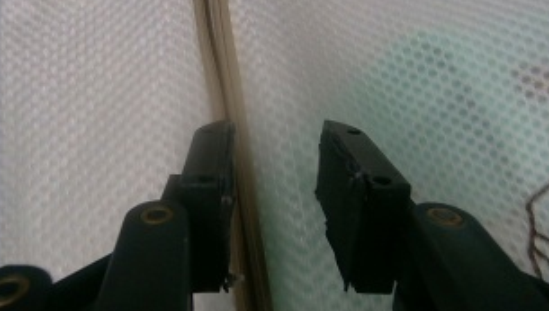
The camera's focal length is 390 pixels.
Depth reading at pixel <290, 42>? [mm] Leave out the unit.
149
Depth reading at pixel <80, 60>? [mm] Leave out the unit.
138
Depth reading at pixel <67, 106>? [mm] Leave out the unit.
134
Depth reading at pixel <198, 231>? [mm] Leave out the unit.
75
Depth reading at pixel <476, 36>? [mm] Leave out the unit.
152
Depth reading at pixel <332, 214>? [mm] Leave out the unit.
94
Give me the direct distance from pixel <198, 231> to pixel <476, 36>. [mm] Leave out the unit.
132
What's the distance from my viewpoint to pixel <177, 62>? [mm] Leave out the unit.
141
